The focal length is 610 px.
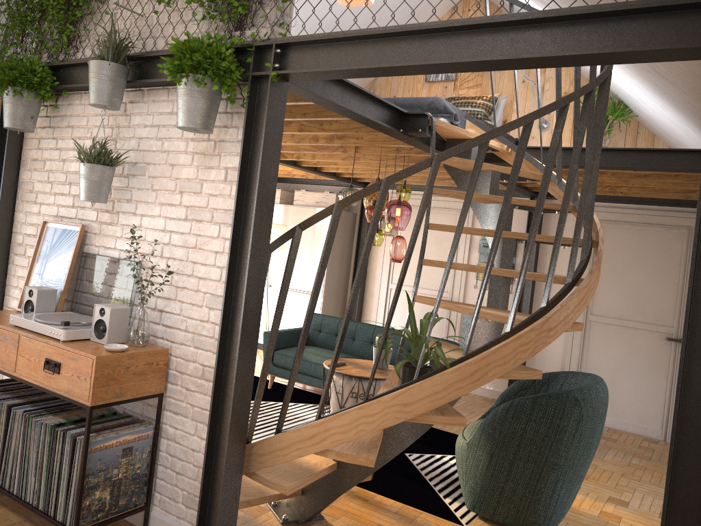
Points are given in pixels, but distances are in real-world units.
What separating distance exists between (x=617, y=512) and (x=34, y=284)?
161 inches

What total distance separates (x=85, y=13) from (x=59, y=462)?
8.56ft

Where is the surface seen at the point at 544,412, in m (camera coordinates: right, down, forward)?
(1.12, 1.01, 3.49)

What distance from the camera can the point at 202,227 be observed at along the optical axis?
10.2ft

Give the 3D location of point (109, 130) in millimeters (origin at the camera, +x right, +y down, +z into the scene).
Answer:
(-1419, -629, 3578)

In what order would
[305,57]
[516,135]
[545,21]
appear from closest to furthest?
[545,21] → [305,57] → [516,135]

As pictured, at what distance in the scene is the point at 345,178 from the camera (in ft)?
24.7

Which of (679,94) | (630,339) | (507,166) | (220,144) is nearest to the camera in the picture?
(220,144)

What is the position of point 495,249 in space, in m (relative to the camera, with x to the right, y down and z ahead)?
(0.68, 0.06, 2.83)

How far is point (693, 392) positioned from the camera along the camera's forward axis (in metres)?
1.87

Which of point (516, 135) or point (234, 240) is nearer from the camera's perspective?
point (234, 240)

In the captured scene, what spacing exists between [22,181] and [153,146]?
4.26 ft

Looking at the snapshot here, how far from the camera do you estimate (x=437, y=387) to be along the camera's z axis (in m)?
2.72

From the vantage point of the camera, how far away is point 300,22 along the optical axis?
6.60 m

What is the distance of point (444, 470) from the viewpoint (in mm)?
4531

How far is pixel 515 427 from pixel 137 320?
7.23 ft

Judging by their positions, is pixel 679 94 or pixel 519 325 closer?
pixel 519 325

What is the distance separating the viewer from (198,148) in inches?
125

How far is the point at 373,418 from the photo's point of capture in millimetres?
2734

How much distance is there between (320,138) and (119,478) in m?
2.94

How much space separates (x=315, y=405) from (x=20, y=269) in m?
3.00

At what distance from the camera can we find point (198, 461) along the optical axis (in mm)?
3019

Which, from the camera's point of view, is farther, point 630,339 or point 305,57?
point 630,339
